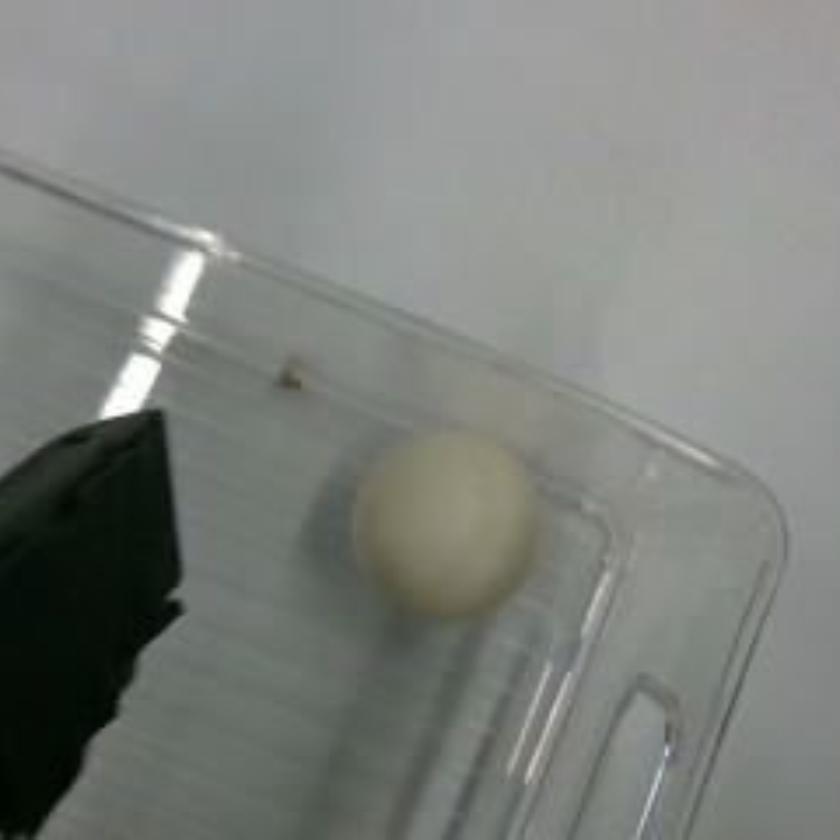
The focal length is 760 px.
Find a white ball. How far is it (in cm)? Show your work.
Location: (446, 516)
Edge pixels: (355, 525), (540, 525)
Span in the image = 540 − 355 = 185 px
Actual span ≈ 3.9 cm
Depth = focal length × actual span ÷ span in the image = 760 × 3.9 ÷ 185 = 16.0 cm
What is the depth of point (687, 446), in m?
0.19
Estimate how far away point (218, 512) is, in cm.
18.2
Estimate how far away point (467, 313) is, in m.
0.19
